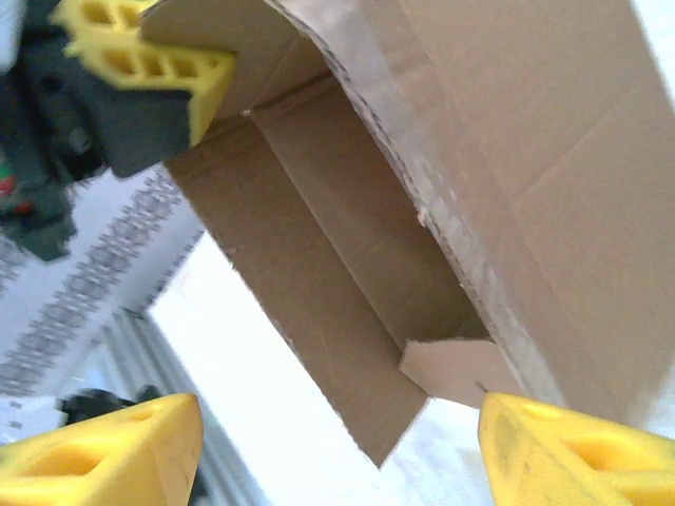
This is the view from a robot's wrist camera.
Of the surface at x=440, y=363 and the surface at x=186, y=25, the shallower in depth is the surface at x=186, y=25.
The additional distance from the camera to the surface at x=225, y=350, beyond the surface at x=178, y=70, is 394 millimeters.
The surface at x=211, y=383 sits 538 millimeters from the camera.
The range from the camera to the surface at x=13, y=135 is 118 millimeters.
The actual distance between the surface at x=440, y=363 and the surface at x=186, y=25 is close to 187 millimeters.
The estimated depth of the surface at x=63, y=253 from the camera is 162 millimeters.
